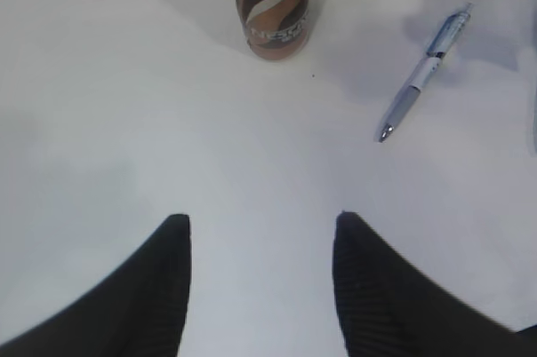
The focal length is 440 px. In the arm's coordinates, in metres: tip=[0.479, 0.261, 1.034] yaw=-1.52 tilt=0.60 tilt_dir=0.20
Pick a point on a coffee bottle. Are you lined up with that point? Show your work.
Coffee bottle: at (273, 6)
Where the gripper would land if lowered straight down: (287, 236)
Error right in the image ≈ -0.006 m
Error up in the image ≈ 0.161 m
Image right, in the arm's axes = (cos(yaw), sin(yaw)) = (cos(-1.52), sin(-1.52)) = (0.051, -0.999)
Image up, in the arm's axes = (-sin(yaw), cos(yaw)) = (0.999, 0.051)
Move = error right · image right + error up · image up = -0.006 · (0.051, -0.999) + 0.161 · (0.999, 0.051) = (0.161, 0.014) m
Goal = tip + move = (0.479, 0.261) + (0.161, 0.014) = (0.640, 0.275) m
Distance to move = √(0.161² + 0.014²) = 0.162 m
Lined up (within 0.02 m)? 0.162 ≥ 0.02, so no
